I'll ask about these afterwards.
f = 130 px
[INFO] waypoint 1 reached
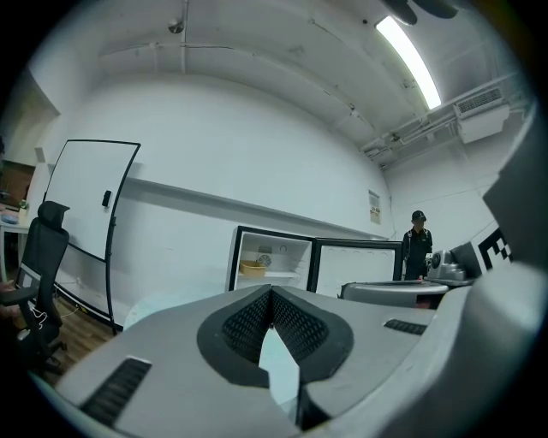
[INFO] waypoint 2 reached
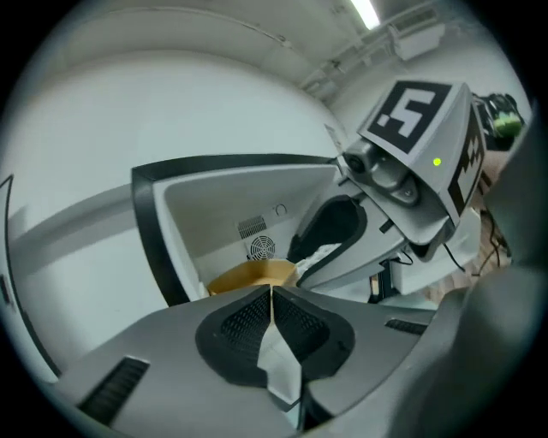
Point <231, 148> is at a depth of 66.1 centimeters.
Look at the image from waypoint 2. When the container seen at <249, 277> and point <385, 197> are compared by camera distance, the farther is the container seen at <249, 277>.
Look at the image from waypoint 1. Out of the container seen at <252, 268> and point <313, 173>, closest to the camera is the container seen at <252, 268>.
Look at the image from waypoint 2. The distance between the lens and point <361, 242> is 8.5 centimeters.
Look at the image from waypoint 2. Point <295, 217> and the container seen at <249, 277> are 26.3 centimeters apart.
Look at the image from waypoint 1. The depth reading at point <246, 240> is 74.7 centimeters.
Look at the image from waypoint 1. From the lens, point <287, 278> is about 78.5 centimeters away.
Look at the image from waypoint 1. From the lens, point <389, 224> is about 200.6 centimeters away.
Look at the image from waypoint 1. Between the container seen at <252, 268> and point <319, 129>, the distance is 191.7 centimeters.
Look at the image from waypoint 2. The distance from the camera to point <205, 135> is 57.8 centimeters.
